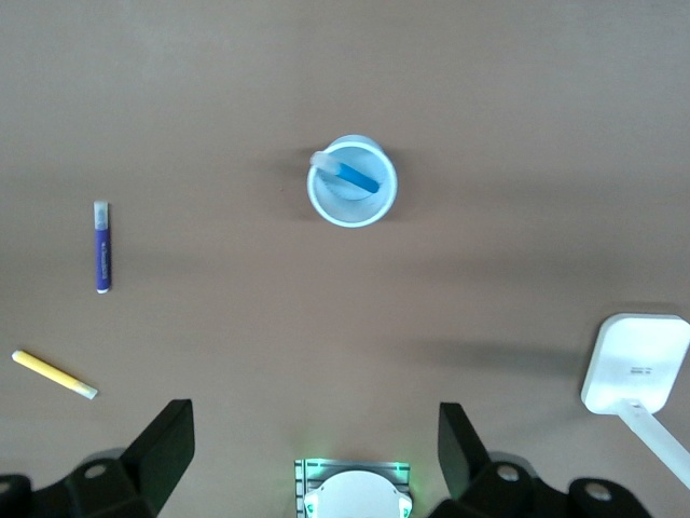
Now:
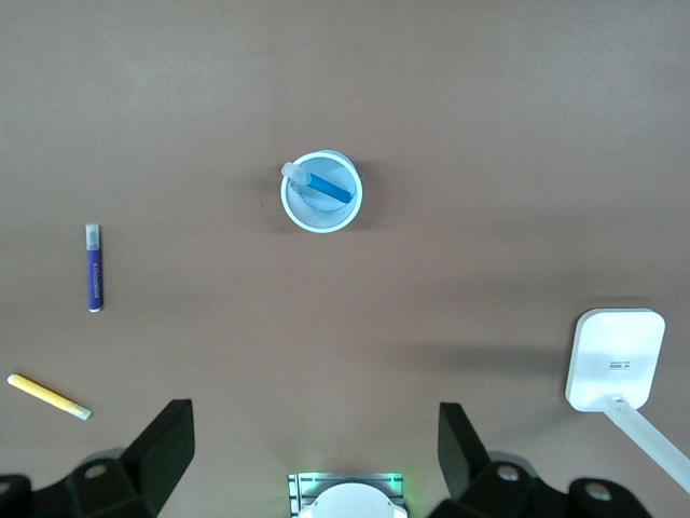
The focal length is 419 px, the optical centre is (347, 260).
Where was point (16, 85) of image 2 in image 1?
[17, 46]
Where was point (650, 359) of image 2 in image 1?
[672, 367]
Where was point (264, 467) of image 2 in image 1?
[271, 452]
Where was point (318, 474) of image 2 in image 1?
[325, 460]
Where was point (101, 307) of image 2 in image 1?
[109, 288]
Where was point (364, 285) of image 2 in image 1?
[386, 278]
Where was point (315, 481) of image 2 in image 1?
[321, 466]
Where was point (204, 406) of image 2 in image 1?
[212, 392]
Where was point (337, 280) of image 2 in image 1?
[358, 271]
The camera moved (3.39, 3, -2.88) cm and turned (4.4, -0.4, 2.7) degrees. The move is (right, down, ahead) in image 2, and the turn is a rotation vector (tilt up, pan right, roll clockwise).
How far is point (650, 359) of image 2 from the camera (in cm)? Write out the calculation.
In image 1: (672, 367)
Lens distortion: small
Corrected for the turn = (672, 367) rotated by (-4.4, 0.4, -2.7) degrees = (689, 387)
Parallax in x = 689 − 650 = 39 px
Pixels from centre = 689 − 347 = 342 px
Depth = (focal length × move right − pixels from centre × move ahead) ÷ parallax = (419 × 3.39 − 342 × (-2.88)) ÷ 39 = (1420.41 − (-984.96)) ÷ 39 = 2405.37 ÷ 39 = 61.7 cm
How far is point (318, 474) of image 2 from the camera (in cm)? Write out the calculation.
In image 1: (325, 460)
Lens distortion: small
Corrected for the turn = (325, 460) rotated by (-4.4, 0.4, -2.7) degrees = (338, 502)
Parallax in y = 502 − 474 = 28 px
Pixels from centre = 502 − 260 = 242 px
Depth = (focal length × move down − pixels from centre × move ahead) ÷ parallax = (419 × 3 − 242 × (-2.88)) ÷ 28 = (1257 − (-696.96)) ÷ 28 = 1953.96 ÷ 28 = 69.8 cm
